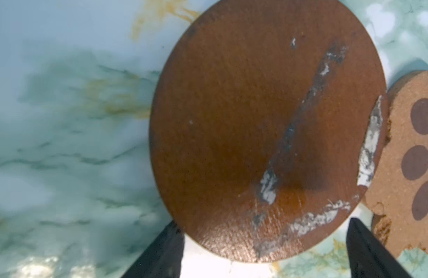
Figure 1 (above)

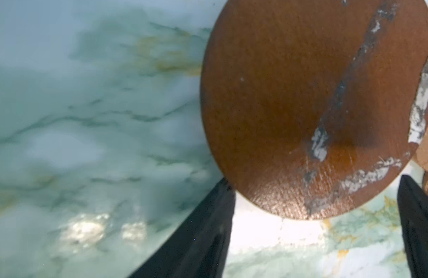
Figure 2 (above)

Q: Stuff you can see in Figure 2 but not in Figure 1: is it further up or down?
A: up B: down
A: B: down
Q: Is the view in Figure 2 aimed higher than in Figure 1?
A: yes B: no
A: B: no
